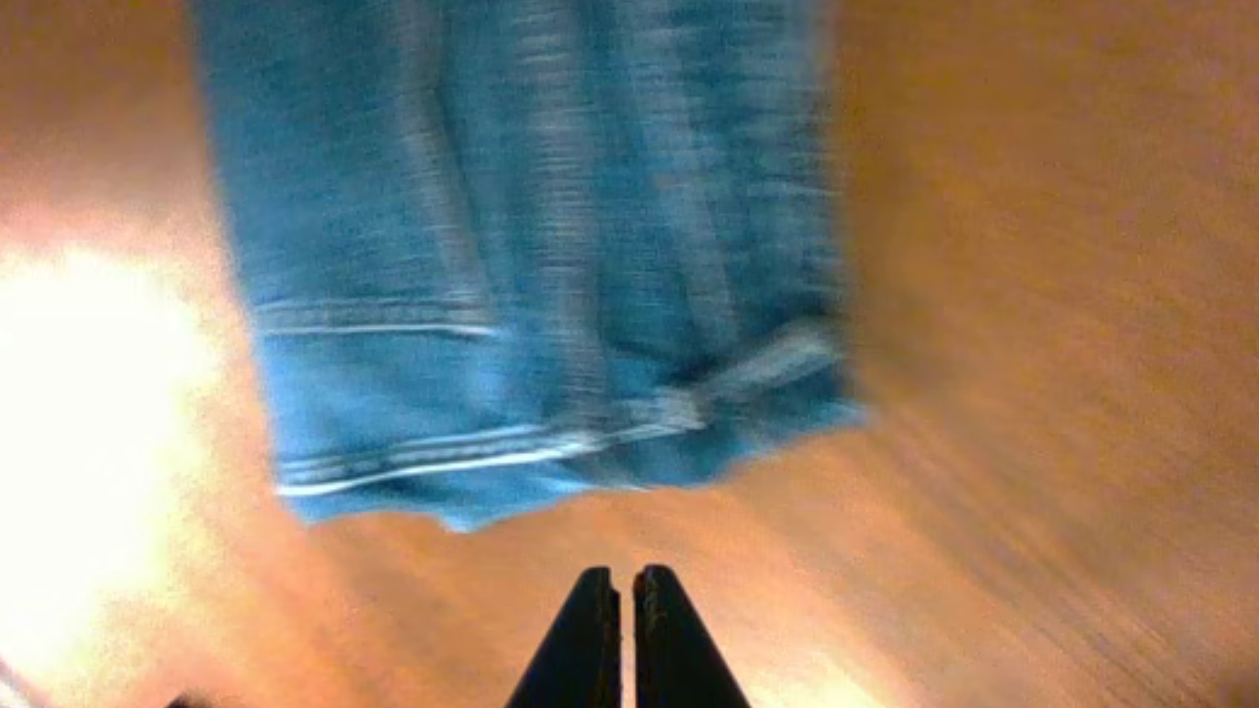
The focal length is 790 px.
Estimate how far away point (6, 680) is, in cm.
38.7
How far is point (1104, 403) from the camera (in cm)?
29.5
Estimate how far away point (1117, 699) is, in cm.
31.5
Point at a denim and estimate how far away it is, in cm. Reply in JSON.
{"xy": [513, 64], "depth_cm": 24.2}
